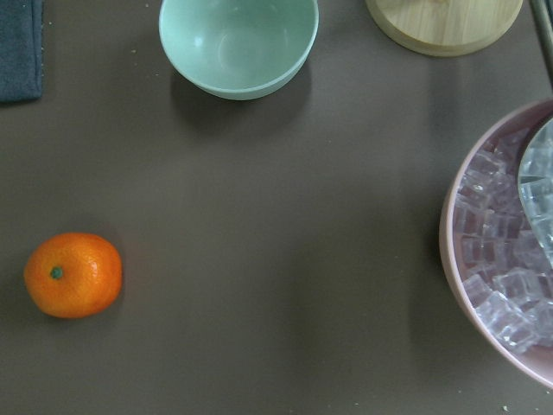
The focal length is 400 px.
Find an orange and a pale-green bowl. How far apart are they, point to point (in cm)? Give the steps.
Orange: at (73, 275), depth ≈ 31.6 cm
Pale-green bowl: at (235, 39), depth ≈ 38.8 cm
Gap across the image ≈ 24.8 cm
Depth gap = 38.8 − 31.6 = 7.2 cm
Total distance = √(gap across the image² + depth gap²) = √(24.8² + 7.2²) = 25.8 cm
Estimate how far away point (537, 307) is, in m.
0.285
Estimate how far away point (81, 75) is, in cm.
40.1
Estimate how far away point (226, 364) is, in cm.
34.9
